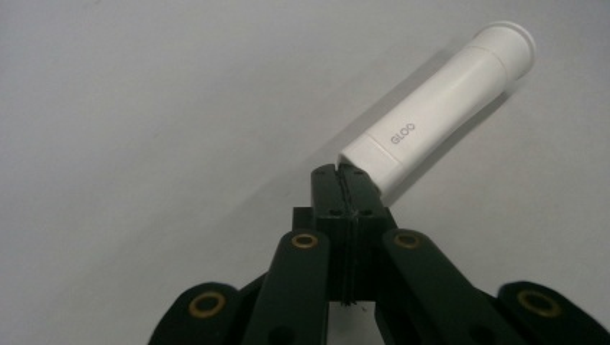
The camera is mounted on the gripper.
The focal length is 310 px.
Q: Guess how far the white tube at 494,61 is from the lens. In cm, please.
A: 10.2 cm.
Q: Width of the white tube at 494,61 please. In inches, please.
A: 0.7 in.
